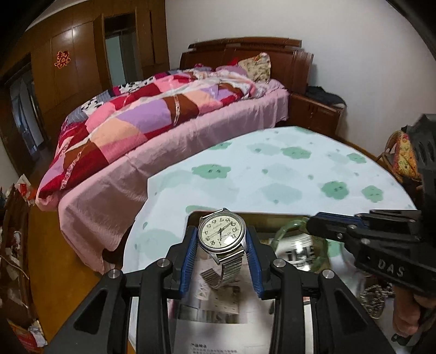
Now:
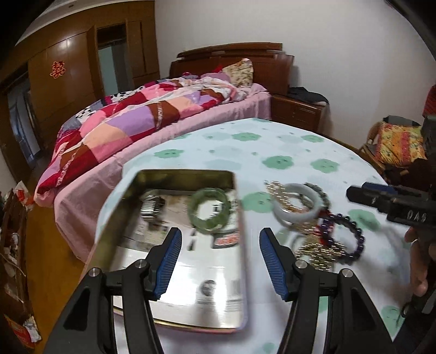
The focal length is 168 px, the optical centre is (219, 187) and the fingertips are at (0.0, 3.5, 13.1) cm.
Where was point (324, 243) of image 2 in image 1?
[381, 284]
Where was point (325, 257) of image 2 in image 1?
[382, 299]
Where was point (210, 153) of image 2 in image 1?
[263, 174]
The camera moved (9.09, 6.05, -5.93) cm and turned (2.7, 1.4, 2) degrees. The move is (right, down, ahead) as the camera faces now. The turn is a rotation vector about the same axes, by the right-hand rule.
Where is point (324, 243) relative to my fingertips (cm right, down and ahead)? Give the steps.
Same point in image 1: (381, 284)
Lens distortion: too large to triangulate
Depth by eye ≈ 17.7 cm
Right of the camera ≈ 13.6 cm
Down from the camera ≈ 7.2 cm
Offset = (right, down, depth) − fingertips = (13.6, 7.2, 17.7) − (0.0, 3.5, 13.1) = (13.6, 3.7, 4.6) cm
Would closing now pinch that exact spot? no
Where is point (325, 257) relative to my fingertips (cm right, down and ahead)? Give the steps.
Same point in image 1: (382, 299)
Lens distortion: too large to triangulate
Depth by eye ≈ 16.5 cm
Right of the camera ≈ 13.1 cm
Down from the camera ≈ 8.7 cm
Offset = (right, down, depth) − fingertips = (13.1, 8.7, 16.5) − (0.0, 3.5, 13.1) = (13.1, 5.2, 3.4) cm
Would closing now pinch that exact spot? no
